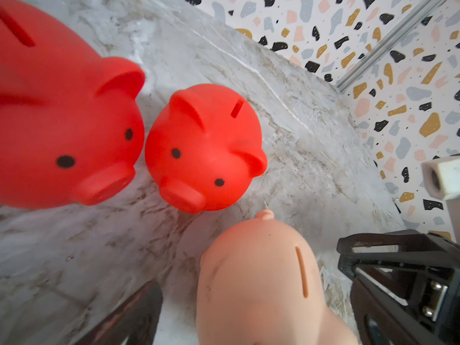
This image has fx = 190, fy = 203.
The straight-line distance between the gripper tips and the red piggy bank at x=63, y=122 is 124 mm.
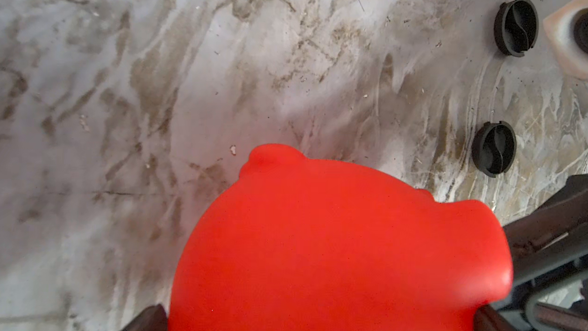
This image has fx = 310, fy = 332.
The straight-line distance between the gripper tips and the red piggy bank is 25 mm.
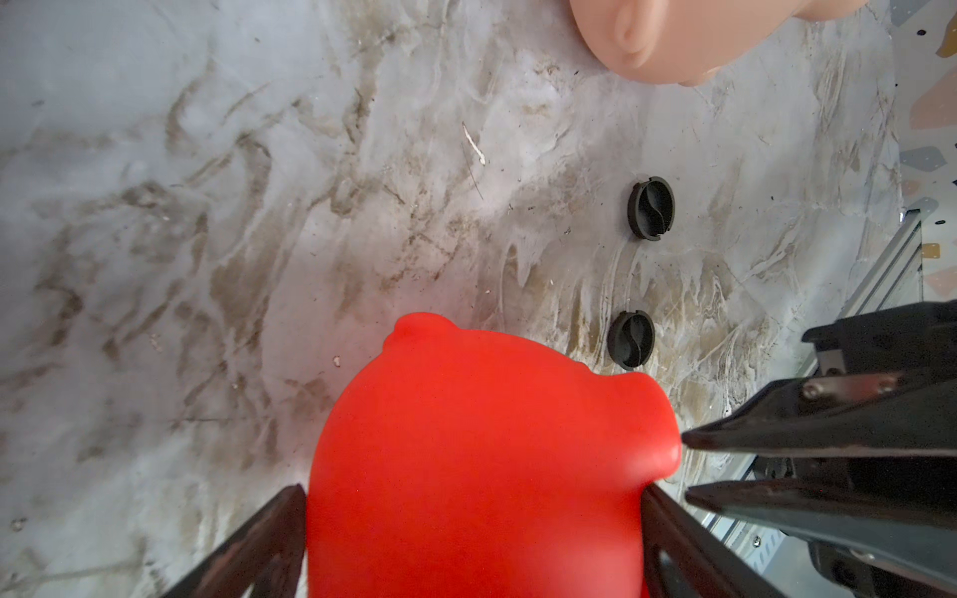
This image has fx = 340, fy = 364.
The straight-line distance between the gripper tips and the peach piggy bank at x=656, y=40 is 168 mm.
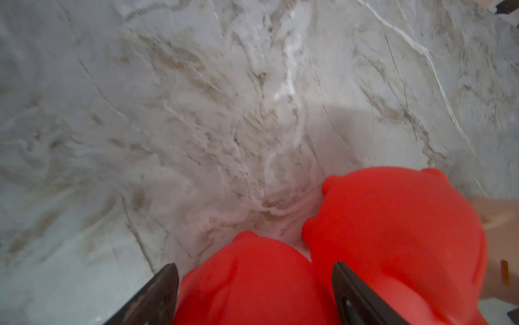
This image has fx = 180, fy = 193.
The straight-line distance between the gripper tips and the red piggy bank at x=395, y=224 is 85 mm.
